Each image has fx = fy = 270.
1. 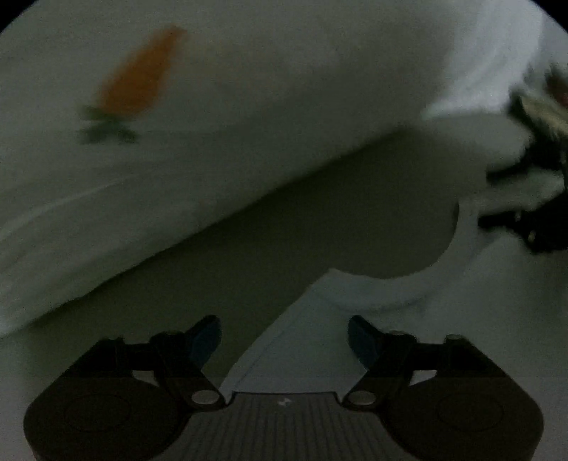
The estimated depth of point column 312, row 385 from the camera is 127 mm.
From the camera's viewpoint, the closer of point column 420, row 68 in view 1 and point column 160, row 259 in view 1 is point column 160, row 259 in view 1.
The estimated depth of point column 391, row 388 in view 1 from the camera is 64 mm.
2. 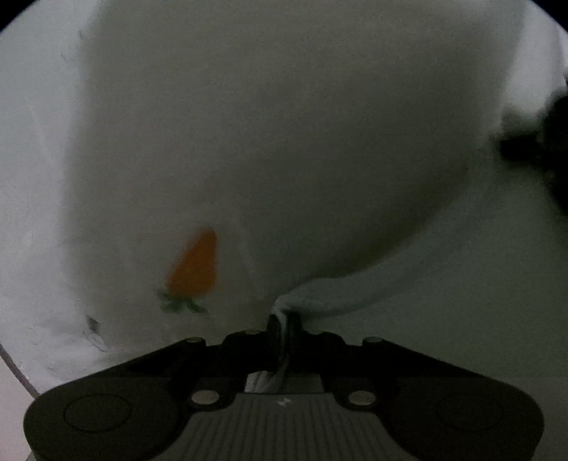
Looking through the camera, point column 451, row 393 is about 54 mm away.
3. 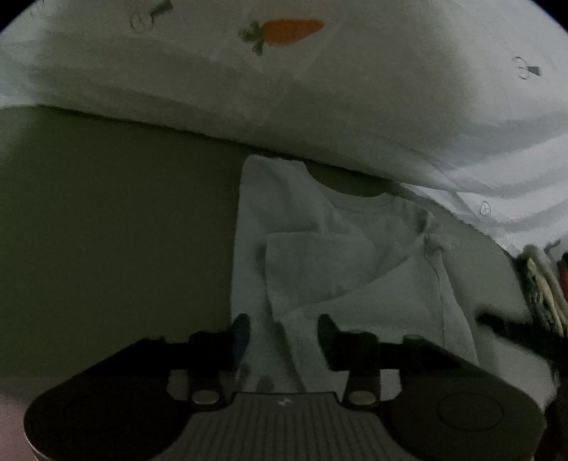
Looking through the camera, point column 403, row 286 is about 264 mm away.
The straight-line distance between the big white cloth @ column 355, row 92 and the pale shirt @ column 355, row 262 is 175 mm.
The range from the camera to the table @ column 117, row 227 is 209 mm.
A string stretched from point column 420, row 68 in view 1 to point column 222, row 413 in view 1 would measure 344 mm.
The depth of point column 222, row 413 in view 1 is 55 mm.
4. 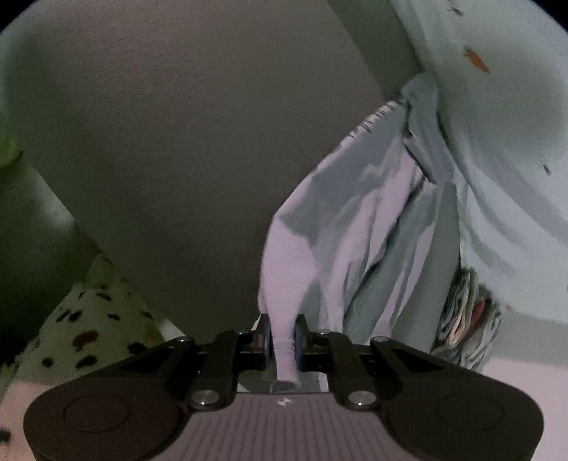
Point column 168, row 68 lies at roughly 168 mm from the camera.
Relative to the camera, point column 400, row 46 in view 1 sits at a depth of 180 mm.
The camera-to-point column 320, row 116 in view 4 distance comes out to 270 mm.
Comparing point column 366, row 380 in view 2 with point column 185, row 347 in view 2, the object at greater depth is point column 185, row 347 in view 2.
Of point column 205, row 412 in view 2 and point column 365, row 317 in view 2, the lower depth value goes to point column 205, row 412 in view 2.
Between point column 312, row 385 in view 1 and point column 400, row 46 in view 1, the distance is 294 mm.
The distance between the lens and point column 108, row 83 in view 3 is 216 mm.
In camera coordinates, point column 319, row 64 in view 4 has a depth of 266 mm.
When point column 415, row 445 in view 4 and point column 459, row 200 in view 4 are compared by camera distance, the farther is point column 459, row 200 in view 4.
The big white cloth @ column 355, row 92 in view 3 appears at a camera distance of 232 mm.
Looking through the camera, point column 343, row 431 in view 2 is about 49 mm away.
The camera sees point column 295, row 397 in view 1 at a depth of 62 mm.
